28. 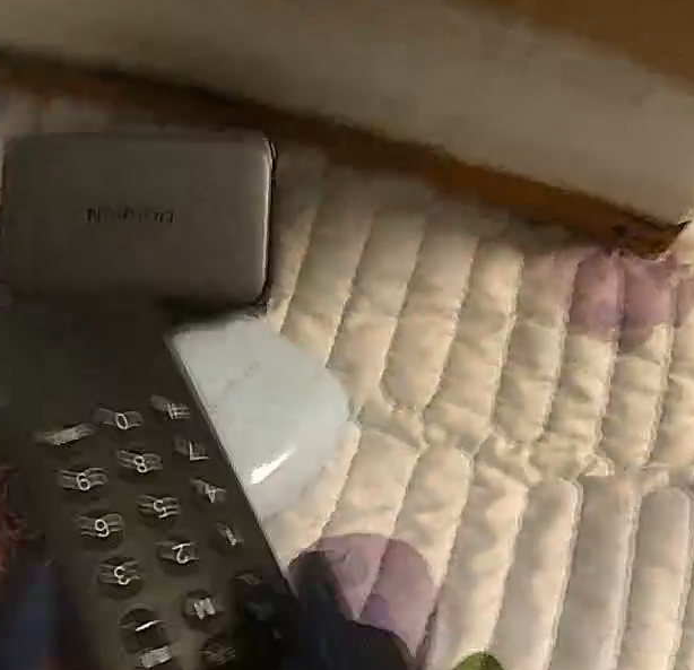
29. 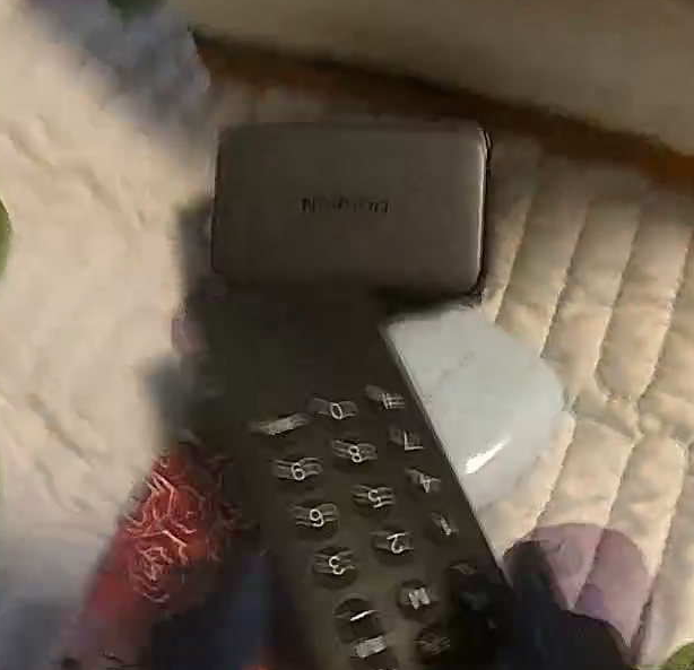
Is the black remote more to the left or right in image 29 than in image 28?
Right.
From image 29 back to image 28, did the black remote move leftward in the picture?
Yes.
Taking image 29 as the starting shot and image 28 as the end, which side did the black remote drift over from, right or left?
Right.
